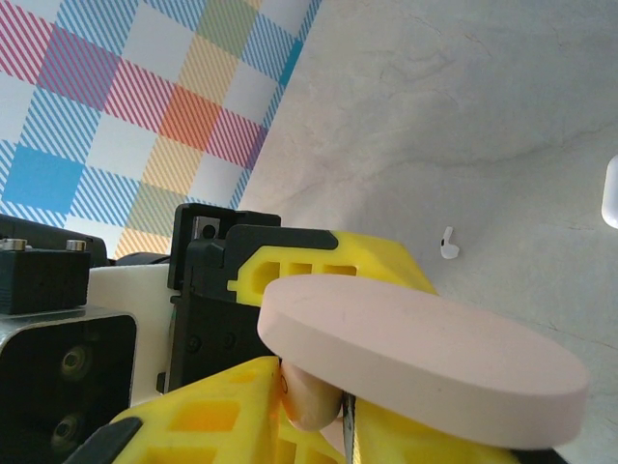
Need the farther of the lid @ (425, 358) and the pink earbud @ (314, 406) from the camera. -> The pink earbud is farther.
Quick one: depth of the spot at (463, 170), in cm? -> Close to 38.1cm.
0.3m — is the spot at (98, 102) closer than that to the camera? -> no
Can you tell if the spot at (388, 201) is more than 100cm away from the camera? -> no
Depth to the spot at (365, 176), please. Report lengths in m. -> 0.479m from the camera.
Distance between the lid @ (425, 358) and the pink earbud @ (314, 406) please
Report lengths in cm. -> I'd say 3.7cm.
